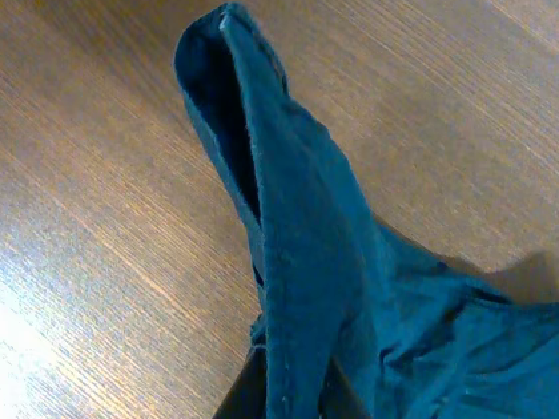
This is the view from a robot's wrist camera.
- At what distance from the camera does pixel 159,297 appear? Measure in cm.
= 30.9
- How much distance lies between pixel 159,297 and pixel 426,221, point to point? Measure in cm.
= 20.9
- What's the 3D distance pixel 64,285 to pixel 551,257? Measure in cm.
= 36.9
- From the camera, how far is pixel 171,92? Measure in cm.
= 35.2
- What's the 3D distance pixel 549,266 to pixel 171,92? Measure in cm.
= 33.2
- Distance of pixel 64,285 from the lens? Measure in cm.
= 30.8
